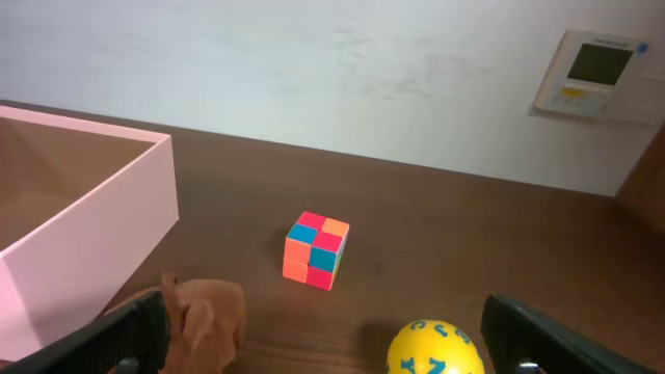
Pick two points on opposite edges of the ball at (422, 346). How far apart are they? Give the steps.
True size ~ 5.8 cm
Endpoints: (389, 346), (475, 346)
Size in pixels = 475 - 389 = 86 px
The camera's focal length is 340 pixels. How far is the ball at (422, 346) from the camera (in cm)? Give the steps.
Depth = focal length * true size / size in pixels = 340 * 5.8 / 86 = 22.9 cm
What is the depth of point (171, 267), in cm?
32.1
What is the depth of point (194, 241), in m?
0.358
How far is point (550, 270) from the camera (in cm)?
41.2
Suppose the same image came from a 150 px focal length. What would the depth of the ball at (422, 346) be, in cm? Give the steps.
Depth = focal length * true size / size in pixels = 150 * 5.8 / 86 = 10.1 cm
